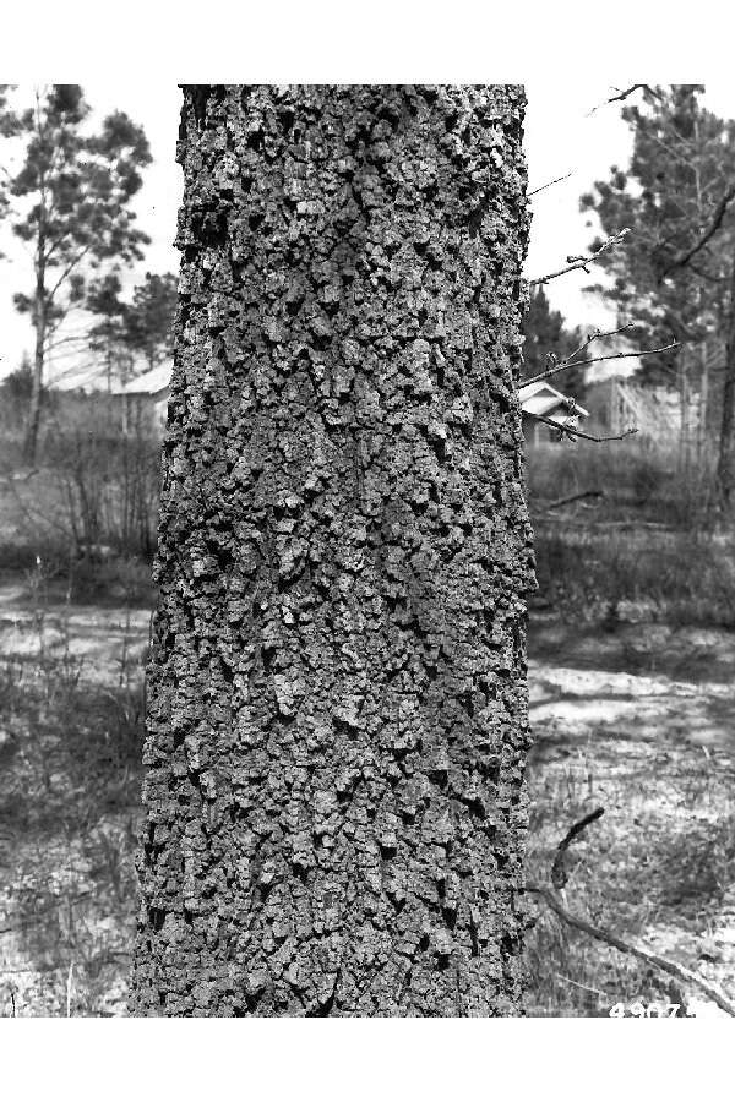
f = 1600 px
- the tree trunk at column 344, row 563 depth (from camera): 169 centimeters
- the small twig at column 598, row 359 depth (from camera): 199 centimeters
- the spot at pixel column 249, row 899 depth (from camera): 171 centimeters
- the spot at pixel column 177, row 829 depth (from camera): 173 centimeters
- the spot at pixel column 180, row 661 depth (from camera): 172 centimeters
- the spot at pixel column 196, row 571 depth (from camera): 171 centimeters
